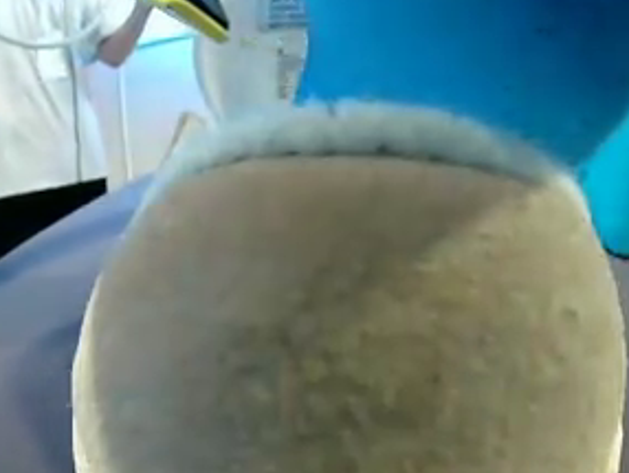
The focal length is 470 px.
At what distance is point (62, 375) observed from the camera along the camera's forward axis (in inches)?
8.63

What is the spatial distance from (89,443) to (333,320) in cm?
3.7

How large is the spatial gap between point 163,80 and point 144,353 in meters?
1.983

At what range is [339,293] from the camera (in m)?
0.049

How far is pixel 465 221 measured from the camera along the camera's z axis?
0.167ft

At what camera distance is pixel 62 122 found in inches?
29.85

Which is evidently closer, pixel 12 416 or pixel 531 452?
pixel 531 452

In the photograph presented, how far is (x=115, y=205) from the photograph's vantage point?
643 millimetres

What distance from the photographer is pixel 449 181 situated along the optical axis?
5.2cm

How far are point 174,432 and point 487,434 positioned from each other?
3.5cm

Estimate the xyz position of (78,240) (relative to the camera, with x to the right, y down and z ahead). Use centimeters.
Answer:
(-26.9, -0.6, 48.2)

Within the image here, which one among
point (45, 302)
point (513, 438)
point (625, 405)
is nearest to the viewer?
point (513, 438)

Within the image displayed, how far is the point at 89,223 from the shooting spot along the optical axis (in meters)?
0.559

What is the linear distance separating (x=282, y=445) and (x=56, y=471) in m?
0.162

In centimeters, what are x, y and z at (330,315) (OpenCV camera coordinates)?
(0.2, 0.8, 4.8)

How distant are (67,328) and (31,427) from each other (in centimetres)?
10.6

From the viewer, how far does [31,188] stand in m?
0.736

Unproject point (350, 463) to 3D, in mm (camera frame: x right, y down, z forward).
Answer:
(4, 24, 45)

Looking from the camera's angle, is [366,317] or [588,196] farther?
[588,196]

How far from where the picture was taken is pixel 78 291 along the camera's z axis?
0.334m

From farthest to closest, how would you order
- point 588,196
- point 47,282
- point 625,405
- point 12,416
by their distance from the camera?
point 588,196 > point 47,282 > point 12,416 > point 625,405
